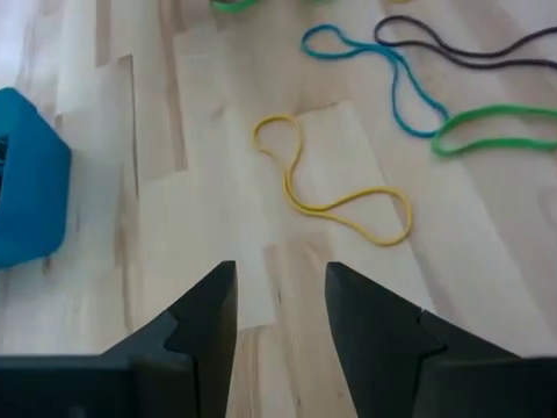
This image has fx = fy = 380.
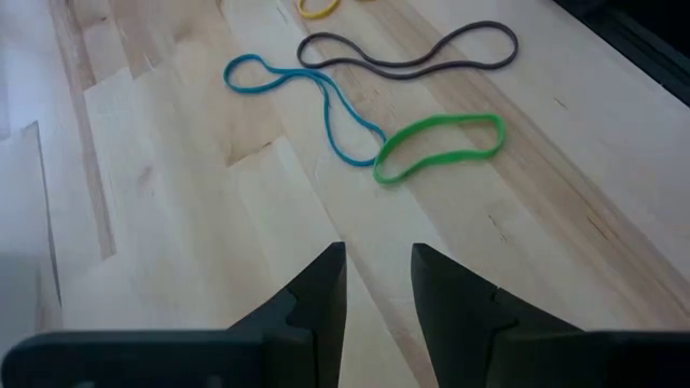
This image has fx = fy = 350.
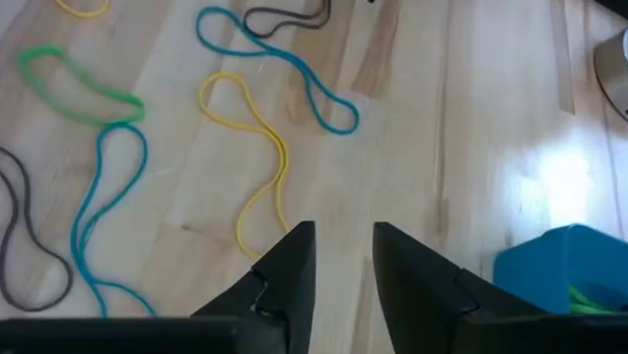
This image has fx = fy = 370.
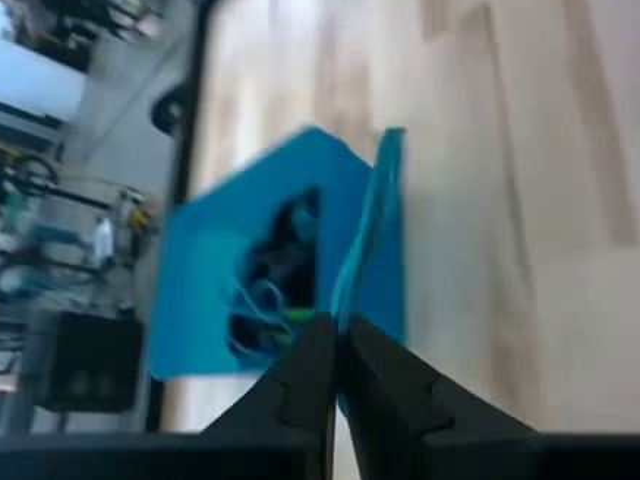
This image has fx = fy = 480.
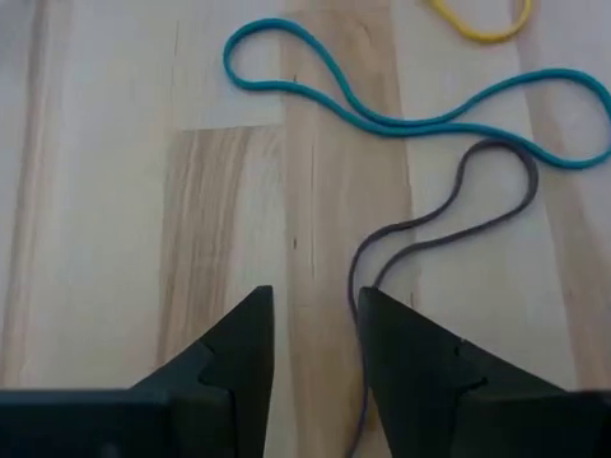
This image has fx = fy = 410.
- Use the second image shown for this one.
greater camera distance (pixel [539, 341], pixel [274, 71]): Pixel [274, 71]
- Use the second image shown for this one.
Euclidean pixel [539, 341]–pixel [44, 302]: 28 centimetres
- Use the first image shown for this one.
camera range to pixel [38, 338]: 25 centimetres
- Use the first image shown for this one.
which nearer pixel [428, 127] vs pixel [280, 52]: Pixel [428, 127]
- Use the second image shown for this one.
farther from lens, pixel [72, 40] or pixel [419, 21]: Pixel [72, 40]
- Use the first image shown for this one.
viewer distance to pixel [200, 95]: 31 centimetres
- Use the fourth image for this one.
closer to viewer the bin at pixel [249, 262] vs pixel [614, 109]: Pixel [614, 109]
